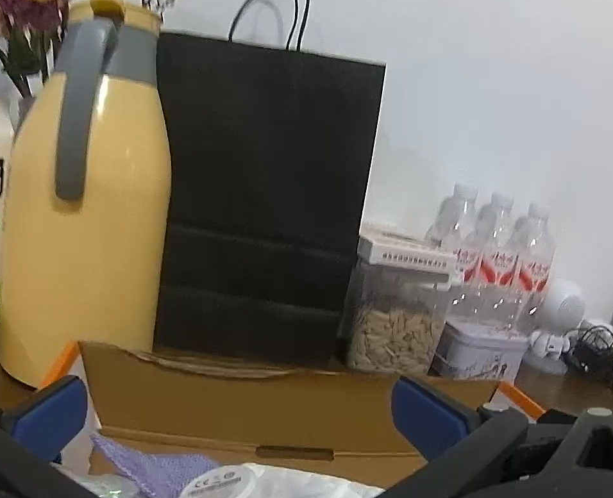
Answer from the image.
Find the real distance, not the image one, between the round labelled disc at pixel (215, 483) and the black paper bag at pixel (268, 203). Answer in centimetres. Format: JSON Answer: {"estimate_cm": 32.1}
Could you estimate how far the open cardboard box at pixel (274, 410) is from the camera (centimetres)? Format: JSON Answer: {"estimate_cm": 31.7}
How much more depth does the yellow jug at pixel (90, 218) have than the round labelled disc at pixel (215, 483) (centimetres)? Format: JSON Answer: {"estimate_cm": 11.6}
